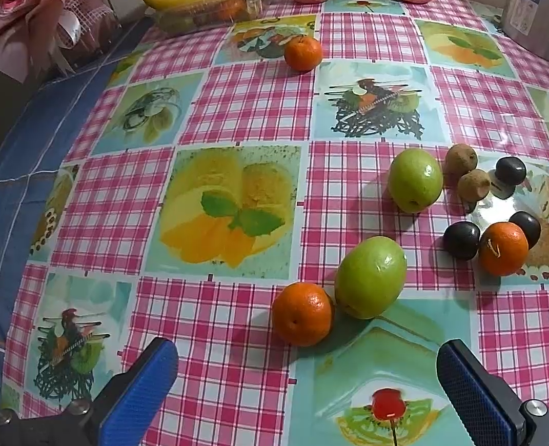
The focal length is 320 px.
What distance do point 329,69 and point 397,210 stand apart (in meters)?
0.178

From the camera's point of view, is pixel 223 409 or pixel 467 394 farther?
pixel 223 409

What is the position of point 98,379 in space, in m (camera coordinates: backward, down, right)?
(-0.191, 0.114, -0.137)

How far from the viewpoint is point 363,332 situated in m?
0.180

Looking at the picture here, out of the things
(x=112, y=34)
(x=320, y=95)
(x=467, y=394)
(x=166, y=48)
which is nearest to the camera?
(x=467, y=394)

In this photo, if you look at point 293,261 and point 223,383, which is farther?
point 293,261

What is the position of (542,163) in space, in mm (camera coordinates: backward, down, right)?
(-210, -62, 244)

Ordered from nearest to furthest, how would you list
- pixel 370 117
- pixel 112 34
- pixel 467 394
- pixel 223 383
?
pixel 467 394
pixel 223 383
pixel 370 117
pixel 112 34

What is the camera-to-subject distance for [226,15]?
0.376m

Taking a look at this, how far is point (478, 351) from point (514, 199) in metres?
0.130

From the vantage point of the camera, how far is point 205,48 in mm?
356

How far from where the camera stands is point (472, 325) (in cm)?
16.7

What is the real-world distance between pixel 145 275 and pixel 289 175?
5.34 inches

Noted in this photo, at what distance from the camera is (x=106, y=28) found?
44.3cm

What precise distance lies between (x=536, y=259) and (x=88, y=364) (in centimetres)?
35.7

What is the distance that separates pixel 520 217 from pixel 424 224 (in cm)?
7.5

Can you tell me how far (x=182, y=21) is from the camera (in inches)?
15.07

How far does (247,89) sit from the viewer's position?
30.4cm

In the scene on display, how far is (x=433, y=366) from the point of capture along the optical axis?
0.524 feet

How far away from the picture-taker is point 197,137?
0.925 ft

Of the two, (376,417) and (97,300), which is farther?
(97,300)

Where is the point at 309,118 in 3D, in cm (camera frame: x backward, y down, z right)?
(-27.0, -9.4, 3.0)

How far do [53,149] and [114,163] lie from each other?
0.148 meters
